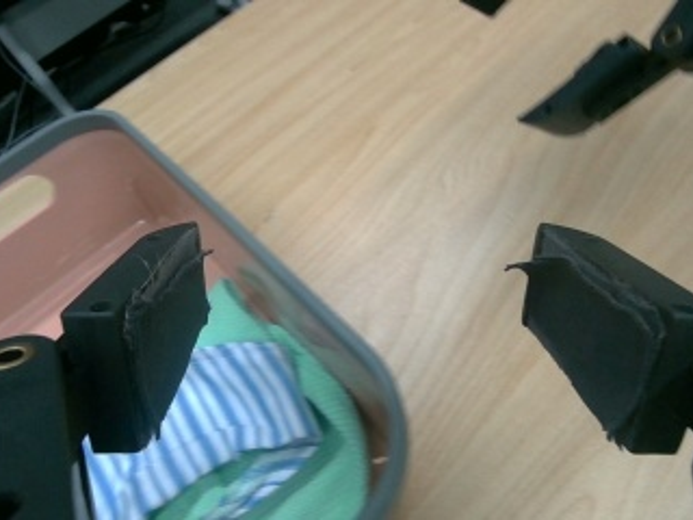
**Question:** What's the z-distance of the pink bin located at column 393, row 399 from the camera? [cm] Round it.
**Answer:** approx. 14 centimetres

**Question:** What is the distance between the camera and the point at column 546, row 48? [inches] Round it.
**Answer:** approx. 14 inches

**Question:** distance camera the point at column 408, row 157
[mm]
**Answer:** approx. 321 millimetres

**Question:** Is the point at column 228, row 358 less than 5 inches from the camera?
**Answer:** no

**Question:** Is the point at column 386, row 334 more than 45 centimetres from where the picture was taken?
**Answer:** no

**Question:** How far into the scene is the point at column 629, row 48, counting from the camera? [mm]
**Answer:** approx. 146 millimetres

